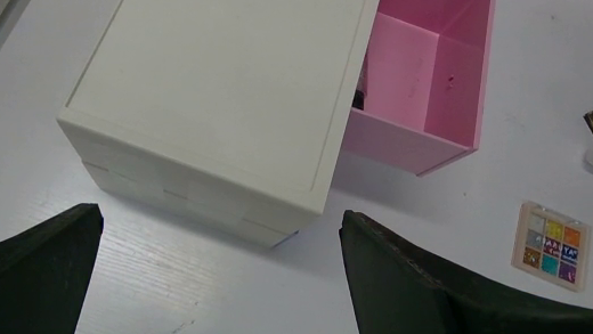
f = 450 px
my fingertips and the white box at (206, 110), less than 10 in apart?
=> yes
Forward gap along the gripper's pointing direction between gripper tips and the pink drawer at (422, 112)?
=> 20.0 cm
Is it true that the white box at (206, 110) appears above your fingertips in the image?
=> yes
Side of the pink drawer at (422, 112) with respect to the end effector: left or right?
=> right
